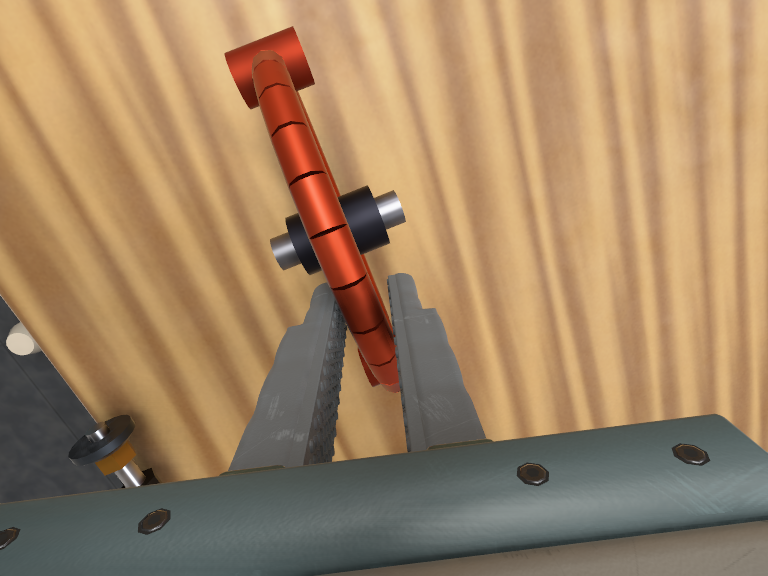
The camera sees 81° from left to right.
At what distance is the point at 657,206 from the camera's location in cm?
40.4

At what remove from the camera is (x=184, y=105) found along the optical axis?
32.6 cm

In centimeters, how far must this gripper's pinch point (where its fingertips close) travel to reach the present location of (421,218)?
18.6

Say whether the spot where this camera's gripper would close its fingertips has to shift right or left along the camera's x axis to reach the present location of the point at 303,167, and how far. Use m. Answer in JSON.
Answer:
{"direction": "left", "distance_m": 0.021}

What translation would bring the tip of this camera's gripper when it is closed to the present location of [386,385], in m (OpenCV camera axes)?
(0.009, 0.040, 0.006)

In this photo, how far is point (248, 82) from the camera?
21.7cm

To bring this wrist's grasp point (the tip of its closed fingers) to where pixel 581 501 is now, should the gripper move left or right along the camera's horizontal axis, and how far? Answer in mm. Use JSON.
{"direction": "right", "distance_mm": 36}

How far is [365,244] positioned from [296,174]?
9.1 centimetres

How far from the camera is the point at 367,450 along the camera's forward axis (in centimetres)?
45.0

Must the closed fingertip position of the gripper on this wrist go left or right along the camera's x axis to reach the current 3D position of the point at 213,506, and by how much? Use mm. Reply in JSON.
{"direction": "left", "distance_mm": 19}

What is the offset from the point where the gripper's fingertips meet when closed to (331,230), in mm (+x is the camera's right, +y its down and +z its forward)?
(-12, -28, -37)

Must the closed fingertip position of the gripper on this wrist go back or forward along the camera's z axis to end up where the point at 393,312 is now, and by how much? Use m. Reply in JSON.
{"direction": "back", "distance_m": 0.045}

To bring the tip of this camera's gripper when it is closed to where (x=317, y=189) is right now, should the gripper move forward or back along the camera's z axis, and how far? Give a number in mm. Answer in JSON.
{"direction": "back", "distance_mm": 44}

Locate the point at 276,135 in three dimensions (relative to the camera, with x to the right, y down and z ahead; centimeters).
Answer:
(-4.0, -5.7, 16.9)

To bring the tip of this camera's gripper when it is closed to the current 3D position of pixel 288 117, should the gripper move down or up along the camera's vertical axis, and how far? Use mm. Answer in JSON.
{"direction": "up", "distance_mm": 71}

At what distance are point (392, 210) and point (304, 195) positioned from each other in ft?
0.310

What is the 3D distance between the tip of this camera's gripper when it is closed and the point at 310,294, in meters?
0.187

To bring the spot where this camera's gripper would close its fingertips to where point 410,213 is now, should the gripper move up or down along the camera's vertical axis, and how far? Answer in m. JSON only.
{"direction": "up", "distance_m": 0.069}

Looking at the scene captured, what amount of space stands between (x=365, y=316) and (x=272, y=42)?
142mm

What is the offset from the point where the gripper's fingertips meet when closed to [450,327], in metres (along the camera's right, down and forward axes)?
(0.070, 0.030, 0.208)
